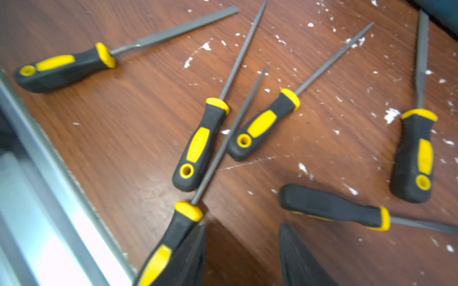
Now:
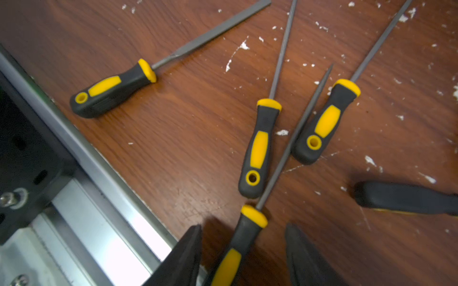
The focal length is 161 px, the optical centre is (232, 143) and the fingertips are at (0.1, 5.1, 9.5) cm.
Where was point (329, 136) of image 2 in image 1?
[261, 138]
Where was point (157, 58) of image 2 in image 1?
[119, 45]
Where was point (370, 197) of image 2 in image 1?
[287, 199]
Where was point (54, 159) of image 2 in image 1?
out of view
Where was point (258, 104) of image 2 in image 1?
[207, 101]
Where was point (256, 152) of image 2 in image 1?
[195, 146]
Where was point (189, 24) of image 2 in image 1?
[158, 18]
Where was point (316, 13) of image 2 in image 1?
[278, 28]
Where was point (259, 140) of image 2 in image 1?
[199, 135]
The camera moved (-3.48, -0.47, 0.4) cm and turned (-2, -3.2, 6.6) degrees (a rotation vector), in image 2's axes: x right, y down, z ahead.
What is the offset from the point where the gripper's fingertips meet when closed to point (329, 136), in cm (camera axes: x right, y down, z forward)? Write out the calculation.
Same point in image 1: (261, 138)
Lens distortion: small
With the camera's turn undone = (261, 138) rotated by (2, 3.2, -6.6) degrees = (269, 128)
Disparity in x = 269 - 329 = -60 px
Pixels from centre = 269 - 232 = 37 px
Depth = (focal length * move right - pixels from centre * move ahead) / disparity = (161 * (-3.48) - 37 * 0.4) / (-60) = (-560.28 - 14.8) / (-60) = -575.08 / (-60) = 9.6 cm
Right of the camera = (x - centre x) * depth / focal length = (329 - 232) * 9.6 / 161 = 5.8 cm
Down from the camera = (y - centre y) * depth / focal length = (136 - 143) * 9.6 / 161 = -0.4 cm
Offset = (right, down, depth) - fingertips = (5.8, -0.4, 9.6) - (0.1, 5.1, 9.5) = (5.7, -5.5, 0.1) cm
Would the fingertips close on that exact spot? no
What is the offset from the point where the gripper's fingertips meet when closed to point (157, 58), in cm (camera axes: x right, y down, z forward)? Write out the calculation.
Same point in image 1: (119, 45)
Lens distortion: small
With the camera's turn undone = (119, 45) rotated by (2, 3.2, -6.6) degrees = (119, 54)
Disparity in x = 119 - 157 = -38 px
Pixels from centre = 119 - 232 = -113 px
Depth = (focal length * move right - pixels from centre * move ahead) / disparity = (161 * (-3.48) - (-113) * 0.4) / (-38) = (-560.28 - (-45.2)) / (-38) = -515.08 / (-38) = 13.6 cm
Right of the camera ~ -6.3 cm
Down from the camera ~ -6.7 cm
Offset = (right, down, depth) - fingertips = (-6.3, -6.7, 13.6) - (0.1, 5.1, 9.5) = (-6.4, -11.8, 4.1) cm
Would the fingertips close on that exact spot? no
